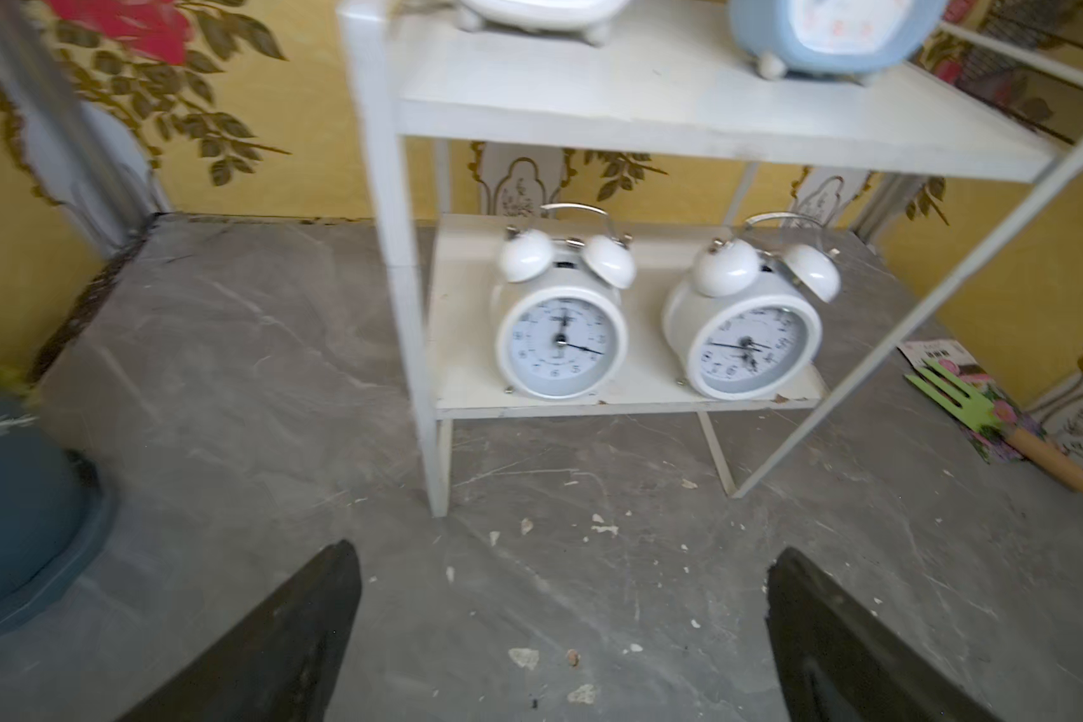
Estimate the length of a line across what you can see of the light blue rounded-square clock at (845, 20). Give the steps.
True size ≈ 9.2 cm
Opposite edges: (729, 20), (937, 20)
Size in pixels = 937 - 729 = 208 px
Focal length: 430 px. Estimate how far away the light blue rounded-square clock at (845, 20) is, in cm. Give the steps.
Distance from the camera = focal length * true size / size in pixels = 430 * 9.2 / 208 = 19.0 cm
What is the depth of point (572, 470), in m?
0.420
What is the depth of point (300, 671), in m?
0.080
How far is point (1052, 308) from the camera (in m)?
0.574
